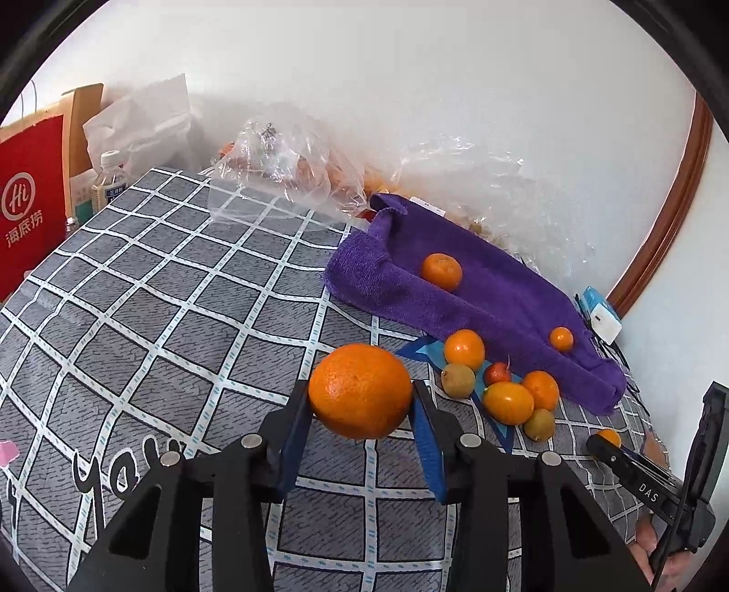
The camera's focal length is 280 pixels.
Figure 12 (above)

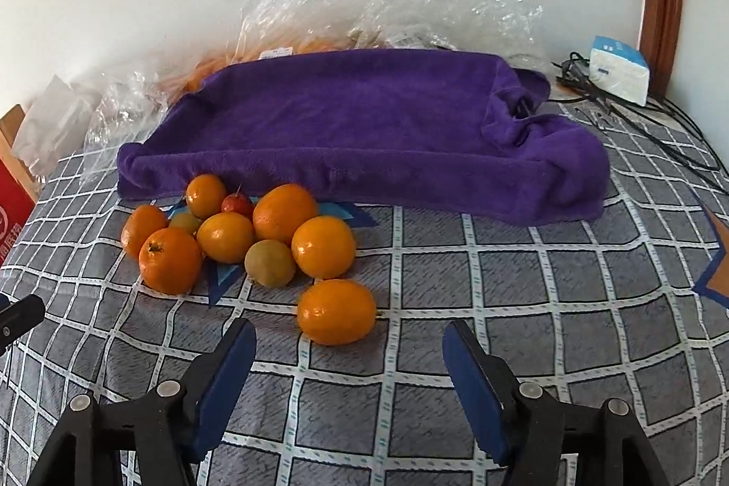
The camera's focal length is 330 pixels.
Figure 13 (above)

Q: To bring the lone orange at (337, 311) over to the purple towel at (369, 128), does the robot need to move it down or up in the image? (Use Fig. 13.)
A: up
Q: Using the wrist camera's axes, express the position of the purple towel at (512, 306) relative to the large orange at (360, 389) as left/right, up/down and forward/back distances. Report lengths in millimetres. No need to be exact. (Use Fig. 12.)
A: 194 mm to the right, 38 mm up and 219 mm forward
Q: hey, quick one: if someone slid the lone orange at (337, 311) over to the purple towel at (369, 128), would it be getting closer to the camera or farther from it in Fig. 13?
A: farther
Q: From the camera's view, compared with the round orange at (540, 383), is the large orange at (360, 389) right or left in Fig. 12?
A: left
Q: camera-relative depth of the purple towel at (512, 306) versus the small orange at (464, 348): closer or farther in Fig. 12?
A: farther
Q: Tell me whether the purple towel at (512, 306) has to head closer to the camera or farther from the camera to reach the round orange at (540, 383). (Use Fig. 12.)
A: closer
